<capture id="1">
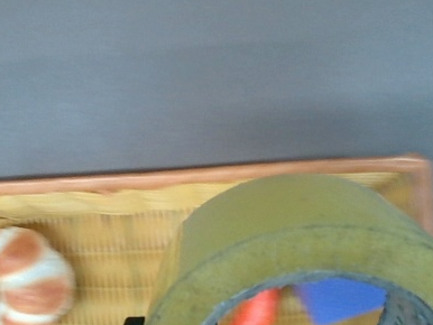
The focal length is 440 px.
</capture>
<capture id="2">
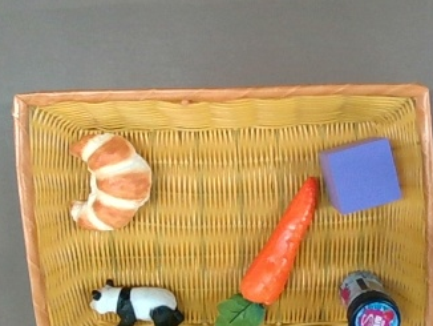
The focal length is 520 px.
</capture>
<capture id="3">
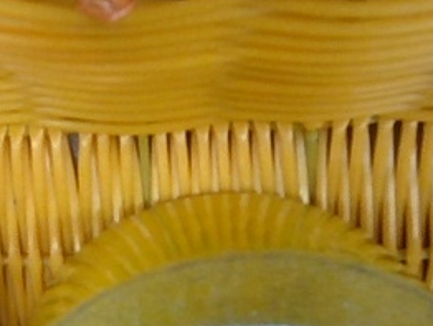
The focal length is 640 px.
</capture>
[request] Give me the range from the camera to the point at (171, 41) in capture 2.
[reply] It's about 551 mm away.
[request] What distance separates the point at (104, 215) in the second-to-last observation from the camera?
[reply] Close to 520 mm.
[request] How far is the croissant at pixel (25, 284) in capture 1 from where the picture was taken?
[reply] 318 mm.
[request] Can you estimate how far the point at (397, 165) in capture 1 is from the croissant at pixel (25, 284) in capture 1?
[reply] Around 287 mm, point to point.
